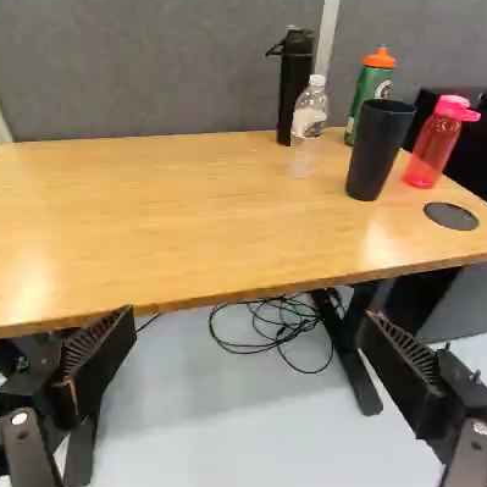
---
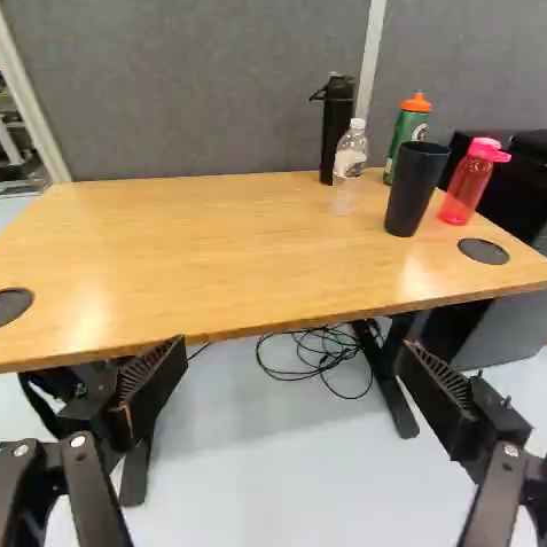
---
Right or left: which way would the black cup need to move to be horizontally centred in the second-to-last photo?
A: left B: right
A
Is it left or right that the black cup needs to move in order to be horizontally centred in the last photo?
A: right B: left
B
